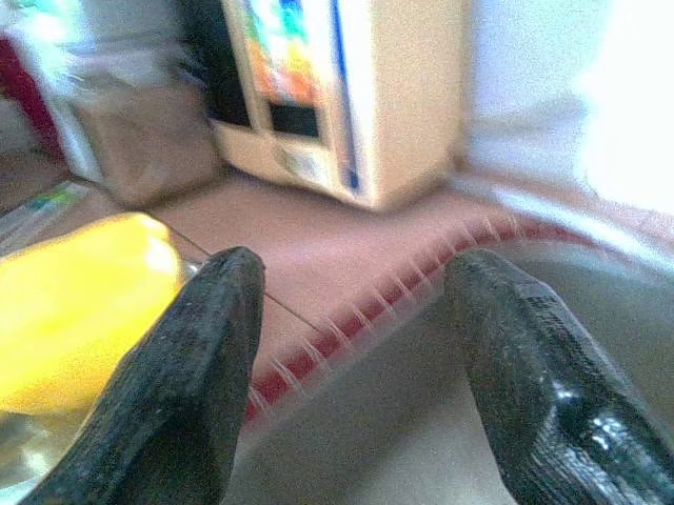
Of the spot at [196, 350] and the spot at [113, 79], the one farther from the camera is the spot at [113, 79].
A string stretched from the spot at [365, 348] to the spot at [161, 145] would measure 0.280 m.
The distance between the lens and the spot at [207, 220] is 0.385 m.
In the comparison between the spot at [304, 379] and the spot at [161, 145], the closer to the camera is the spot at [304, 379].
